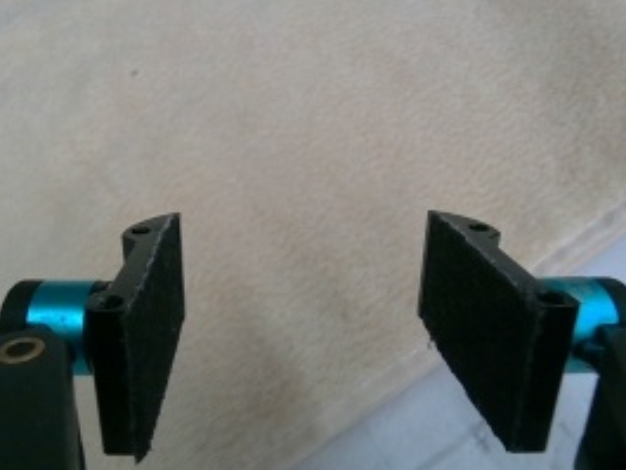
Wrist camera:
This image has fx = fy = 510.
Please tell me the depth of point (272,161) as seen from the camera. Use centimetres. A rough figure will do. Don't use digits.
eighteen centimetres
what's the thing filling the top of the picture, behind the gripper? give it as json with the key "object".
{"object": "beige fuzzy cloth"}
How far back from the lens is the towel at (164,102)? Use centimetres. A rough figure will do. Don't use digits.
nineteen centimetres
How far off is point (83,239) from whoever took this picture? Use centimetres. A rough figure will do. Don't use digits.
sixteen centimetres
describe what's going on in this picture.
an open gripper is hovering over a soft, light-coloured fabric with nothing held between its fingers. the fabric's edge runs diagonally across the lower right, where a paler surface shows underneath.
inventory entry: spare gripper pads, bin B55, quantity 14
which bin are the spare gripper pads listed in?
they're listed in bin B55.
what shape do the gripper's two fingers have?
flat, wedge-like blocks
